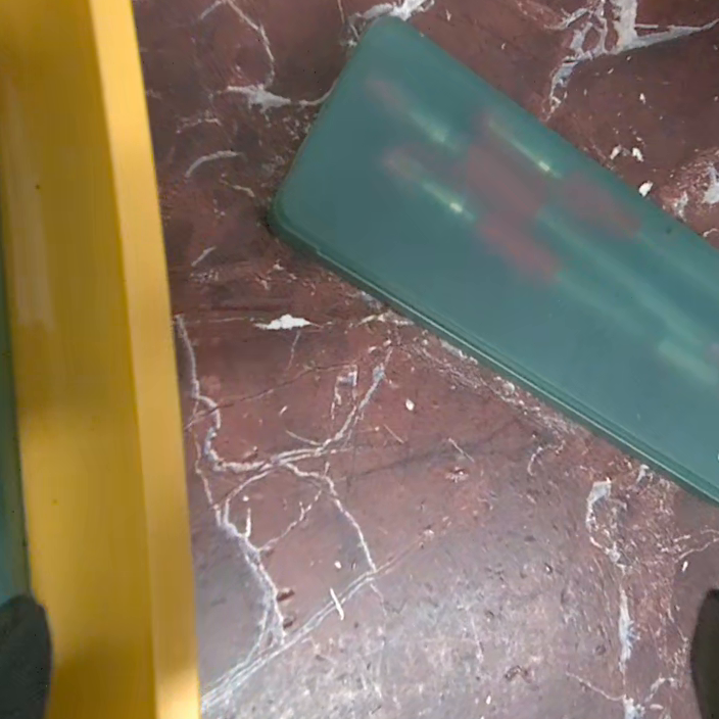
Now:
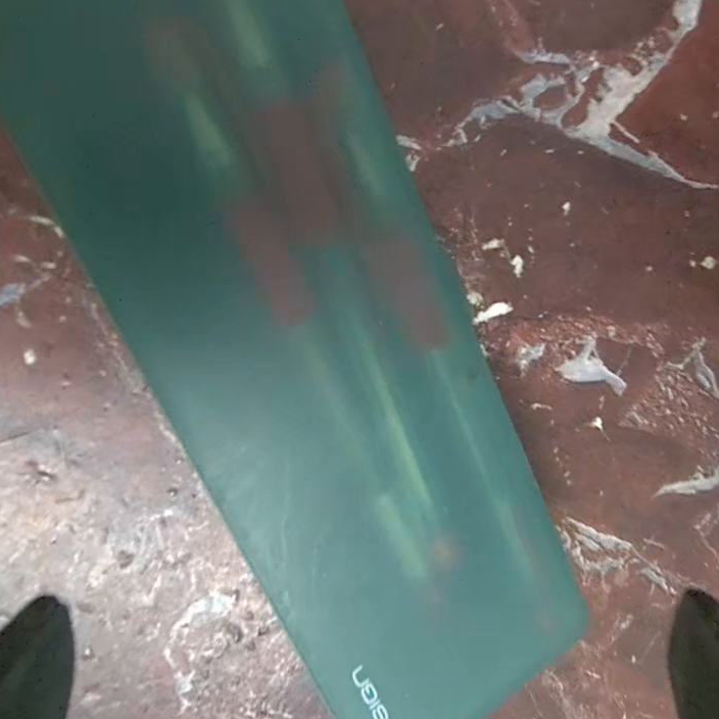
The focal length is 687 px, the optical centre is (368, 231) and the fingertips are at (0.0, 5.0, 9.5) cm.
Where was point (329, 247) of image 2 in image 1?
[542, 214]
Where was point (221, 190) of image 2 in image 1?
[469, 223]
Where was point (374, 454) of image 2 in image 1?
[641, 320]
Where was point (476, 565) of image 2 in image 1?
out of view
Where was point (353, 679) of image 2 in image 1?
out of view
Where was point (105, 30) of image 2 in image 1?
[364, 175]
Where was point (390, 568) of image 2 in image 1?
[694, 384]
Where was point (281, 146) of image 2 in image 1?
[484, 175]
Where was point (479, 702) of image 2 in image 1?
out of view
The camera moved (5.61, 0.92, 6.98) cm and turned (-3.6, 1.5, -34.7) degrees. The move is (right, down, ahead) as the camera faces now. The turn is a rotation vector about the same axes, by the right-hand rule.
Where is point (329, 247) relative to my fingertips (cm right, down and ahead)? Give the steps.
In image 1: (542, 214)
Lens distortion: small
With the camera's turn undone = (542, 214) rotated by (3.6, -1.5, 34.7) degrees = (515, 270)
Shift in x = 515 - 329 = 186 px
Pixels from centre = 515 - 368 = 147 px
Depth = (focal length × move right - pixels from centre × move ahead) / shift = (687 × 5.61 - 147 × 6.98) / 186 = (3854.07 - 1026.06) / 186 = 2828.01 / 186 = 15.2 cm
Right of the camera = (x - centre x) × depth / focal length = (329 - 368) × 15.2 / 687 = -0.9 cm
Down from the camera = (y - centre y) × depth / focal length = (247 - 231) × 15.2 / 687 = 0.4 cm
Offset = (right, down, depth) - fingertips = (-0.9, 0.4, 15.2) - (0.0, 5.0, 9.5) = (-0.9, -4.6, 5.7) cm
Between the fingers? no
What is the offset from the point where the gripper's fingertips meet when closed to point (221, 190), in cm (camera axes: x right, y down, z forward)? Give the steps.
In image 1: (469, 223)
Lens distortion: small
With the camera's turn undone = (469, 223) rotated by (3.6, -1.5, 34.7) degrees = (451, 236)
Shift in x = 451 - 221 = 230 px
Pixels from centre = 451 - 368 = 83 px
Depth = (focal length × move right - pixels from centre × move ahead) / shift = (687 × 5.61 - 83 × 6.98) / 230 = (3854.07 - 579.34) / 230 = 3274.73 / 230 = 14.2 cm
Right of the camera = (x - centre x) × depth / focal length = (221 - 368) × 14.2 / 687 = -3.0 cm
Down from the camera = (y - centre y) × depth / focal length = (190 - 231) × 14.2 / 687 = -0.8 cm
Offset = (right, down, depth) - fingertips = (-3.0, -0.8, 14.2) - (0.0, 5.0, 9.5) = (-3.0, -5.8, 4.7) cm
Between the fingers? no
